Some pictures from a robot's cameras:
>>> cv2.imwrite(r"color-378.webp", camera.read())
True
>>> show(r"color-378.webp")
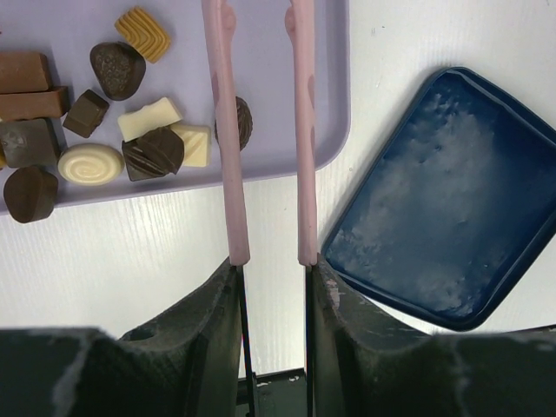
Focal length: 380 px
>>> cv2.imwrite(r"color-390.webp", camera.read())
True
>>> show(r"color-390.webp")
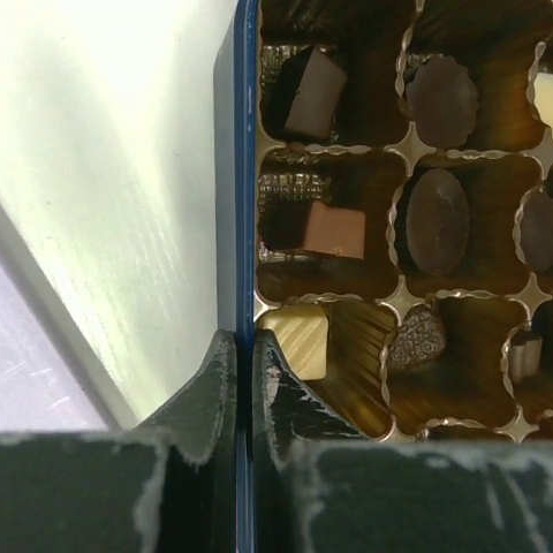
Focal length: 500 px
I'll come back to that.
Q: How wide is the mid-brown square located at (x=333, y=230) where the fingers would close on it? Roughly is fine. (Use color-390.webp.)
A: That'd be about 13 millimetres.
